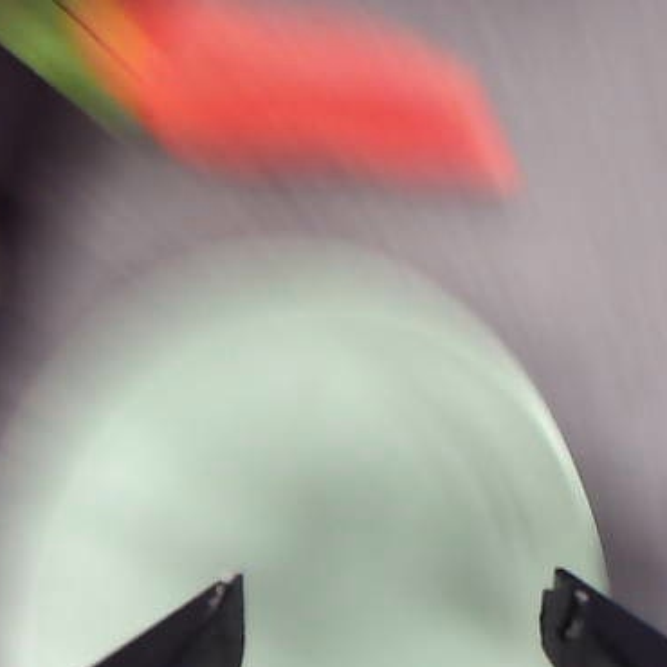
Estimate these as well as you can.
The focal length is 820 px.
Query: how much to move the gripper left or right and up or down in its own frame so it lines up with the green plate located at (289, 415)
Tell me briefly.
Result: Move 3.8 centimetres left and 2.3 centimetres down.
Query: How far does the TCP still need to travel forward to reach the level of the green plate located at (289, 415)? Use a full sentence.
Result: To be level with the green plate located at (289, 415), the gripper must still advance 15.7 centimetres.
